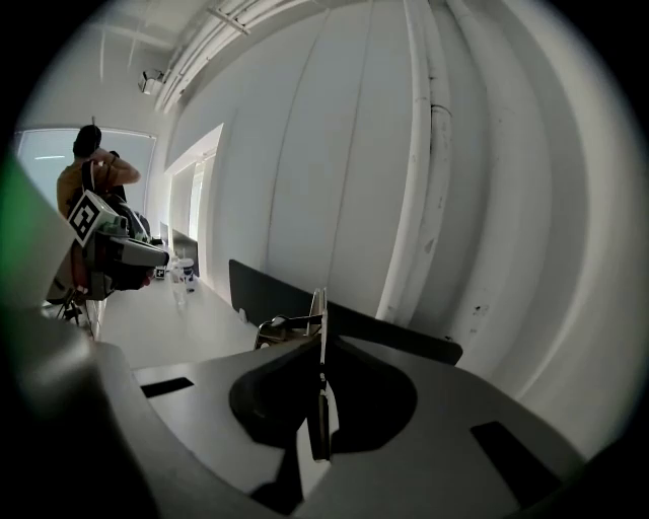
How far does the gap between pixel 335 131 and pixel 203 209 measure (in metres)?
1.390

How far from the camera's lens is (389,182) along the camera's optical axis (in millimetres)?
400

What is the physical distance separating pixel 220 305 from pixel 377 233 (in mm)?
780

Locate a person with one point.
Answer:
[91,177]

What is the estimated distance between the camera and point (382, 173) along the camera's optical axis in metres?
0.404

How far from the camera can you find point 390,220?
417 mm

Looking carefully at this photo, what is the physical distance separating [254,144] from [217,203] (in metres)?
0.408

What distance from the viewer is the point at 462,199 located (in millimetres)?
301

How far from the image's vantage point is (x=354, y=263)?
483 millimetres

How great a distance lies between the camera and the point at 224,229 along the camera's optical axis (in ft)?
2.496

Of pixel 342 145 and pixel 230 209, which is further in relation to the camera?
pixel 230 209

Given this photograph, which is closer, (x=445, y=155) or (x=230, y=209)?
(x=445, y=155)

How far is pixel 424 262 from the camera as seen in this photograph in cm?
32.6

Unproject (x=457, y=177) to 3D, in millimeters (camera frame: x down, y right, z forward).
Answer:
(-214, 337, 296)

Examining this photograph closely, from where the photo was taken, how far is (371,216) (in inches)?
17.28

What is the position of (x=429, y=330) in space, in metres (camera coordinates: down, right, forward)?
(0.204, 0.296, 0.374)

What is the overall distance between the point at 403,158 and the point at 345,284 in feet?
1.408

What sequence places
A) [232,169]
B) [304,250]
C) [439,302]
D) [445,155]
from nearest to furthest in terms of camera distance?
[445,155] → [439,302] → [304,250] → [232,169]
